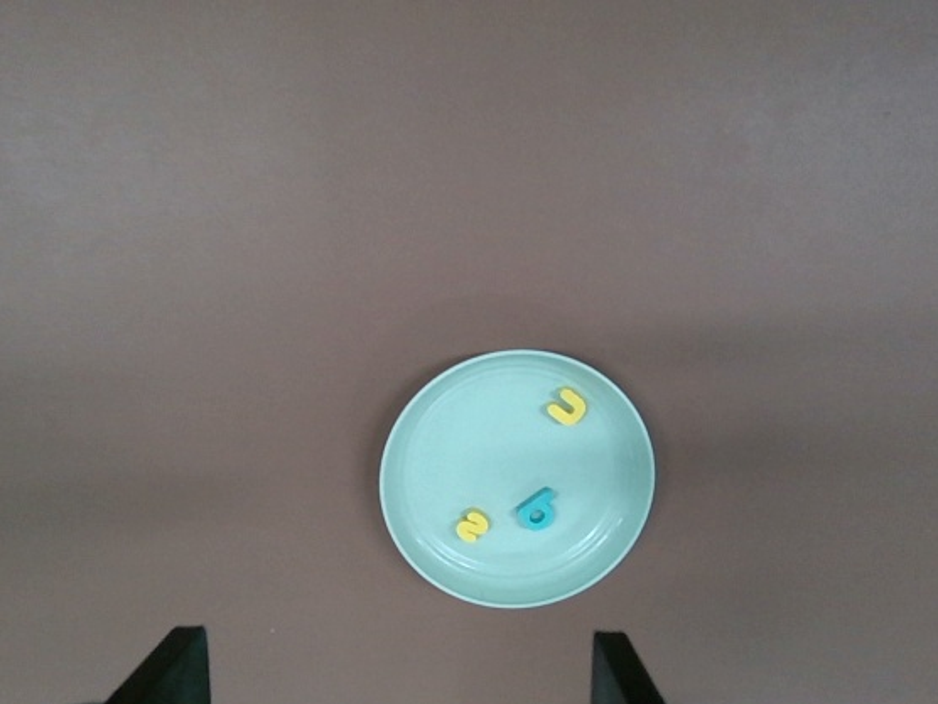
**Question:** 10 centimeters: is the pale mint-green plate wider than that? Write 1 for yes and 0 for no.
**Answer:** 1

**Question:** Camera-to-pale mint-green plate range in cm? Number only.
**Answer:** 48

